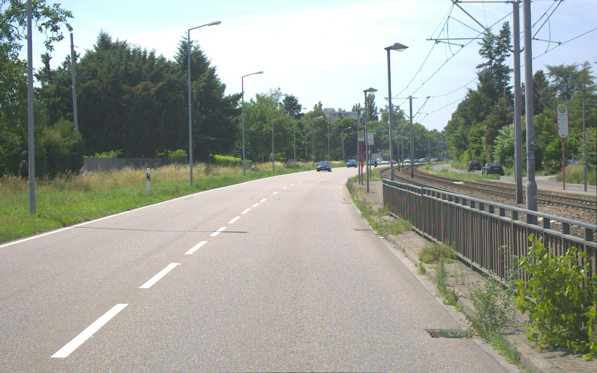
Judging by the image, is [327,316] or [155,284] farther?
[155,284]

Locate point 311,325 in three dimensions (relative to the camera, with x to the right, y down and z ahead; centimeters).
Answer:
(13, 130, 973)

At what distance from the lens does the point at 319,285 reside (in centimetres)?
1267

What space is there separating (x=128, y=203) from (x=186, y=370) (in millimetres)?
24901

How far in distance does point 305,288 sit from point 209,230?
982cm

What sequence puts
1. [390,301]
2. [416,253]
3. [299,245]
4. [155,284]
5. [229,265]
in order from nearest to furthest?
[390,301], [155,284], [229,265], [416,253], [299,245]

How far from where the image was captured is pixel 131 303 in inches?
435

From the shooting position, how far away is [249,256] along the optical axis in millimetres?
16141

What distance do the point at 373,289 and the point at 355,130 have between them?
204 feet

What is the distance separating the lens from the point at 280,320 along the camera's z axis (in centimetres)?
1014

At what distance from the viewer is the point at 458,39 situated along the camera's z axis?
37.7 metres

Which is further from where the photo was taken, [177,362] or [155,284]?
[155,284]

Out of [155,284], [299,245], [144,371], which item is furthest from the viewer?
[299,245]

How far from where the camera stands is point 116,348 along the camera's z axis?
8413mm

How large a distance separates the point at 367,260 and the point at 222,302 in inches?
194

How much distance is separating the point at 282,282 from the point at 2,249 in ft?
21.1

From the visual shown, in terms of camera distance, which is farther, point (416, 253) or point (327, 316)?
point (416, 253)

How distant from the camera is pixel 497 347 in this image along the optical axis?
28.6 feet

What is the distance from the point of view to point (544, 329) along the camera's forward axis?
25.9ft

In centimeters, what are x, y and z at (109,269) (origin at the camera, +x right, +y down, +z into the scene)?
(-251, 115, 1432)

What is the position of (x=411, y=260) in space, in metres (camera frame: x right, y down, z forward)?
(1.69, 1.14, 15.70)

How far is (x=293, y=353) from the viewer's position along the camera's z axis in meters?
8.40

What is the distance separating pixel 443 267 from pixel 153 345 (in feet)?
20.4
